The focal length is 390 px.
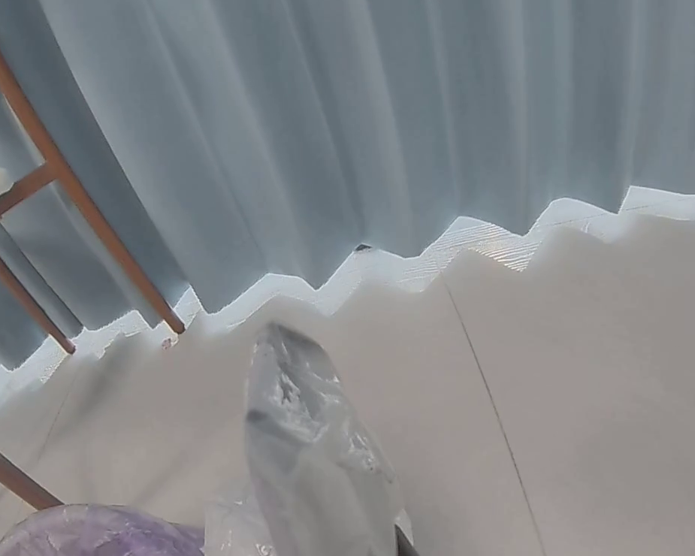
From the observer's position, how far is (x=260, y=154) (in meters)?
0.543

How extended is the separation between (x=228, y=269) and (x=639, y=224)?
2.515 ft

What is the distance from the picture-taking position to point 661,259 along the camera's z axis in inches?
20.95

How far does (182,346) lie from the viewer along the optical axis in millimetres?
709

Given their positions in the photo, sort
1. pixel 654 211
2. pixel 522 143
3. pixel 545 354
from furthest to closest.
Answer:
1. pixel 654 211
2. pixel 522 143
3. pixel 545 354

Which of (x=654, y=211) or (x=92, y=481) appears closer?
(x=92, y=481)

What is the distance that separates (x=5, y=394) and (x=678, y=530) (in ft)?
4.322

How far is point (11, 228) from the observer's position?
0.645 metres

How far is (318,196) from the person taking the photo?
63.2 centimetres

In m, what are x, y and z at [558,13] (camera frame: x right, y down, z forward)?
(0.310, -0.408, 0.490)

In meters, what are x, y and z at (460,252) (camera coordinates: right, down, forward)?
(0.202, -0.048, 0.689)

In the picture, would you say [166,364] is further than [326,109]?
Yes

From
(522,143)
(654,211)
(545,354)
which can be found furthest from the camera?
(654,211)

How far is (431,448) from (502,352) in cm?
16.6

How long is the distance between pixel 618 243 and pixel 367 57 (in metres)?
0.503

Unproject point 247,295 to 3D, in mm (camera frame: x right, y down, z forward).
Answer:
(-203, 33, 780)

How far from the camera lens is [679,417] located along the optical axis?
337 mm

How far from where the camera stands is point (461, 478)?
37.4cm

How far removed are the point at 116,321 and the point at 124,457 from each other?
401mm

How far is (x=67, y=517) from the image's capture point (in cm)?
19.2

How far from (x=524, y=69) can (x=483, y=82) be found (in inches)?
2.68

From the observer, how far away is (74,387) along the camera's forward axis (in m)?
0.710

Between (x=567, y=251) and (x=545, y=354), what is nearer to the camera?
(x=545, y=354)
